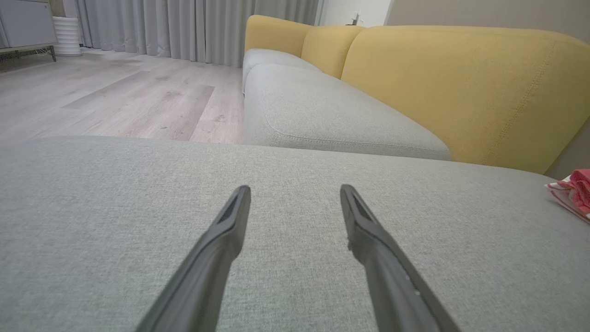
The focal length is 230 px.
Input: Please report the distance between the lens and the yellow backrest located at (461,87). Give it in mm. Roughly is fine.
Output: 666
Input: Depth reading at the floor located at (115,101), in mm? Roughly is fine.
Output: 1352
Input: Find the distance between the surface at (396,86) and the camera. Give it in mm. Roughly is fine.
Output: 952
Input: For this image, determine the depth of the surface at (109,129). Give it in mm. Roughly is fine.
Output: 1046
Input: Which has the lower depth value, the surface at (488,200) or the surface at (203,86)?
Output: surface at (488,200)
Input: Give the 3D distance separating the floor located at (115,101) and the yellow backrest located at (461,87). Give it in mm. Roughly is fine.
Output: 1758
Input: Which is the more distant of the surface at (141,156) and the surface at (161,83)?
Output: surface at (161,83)
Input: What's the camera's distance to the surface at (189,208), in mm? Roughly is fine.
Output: 190
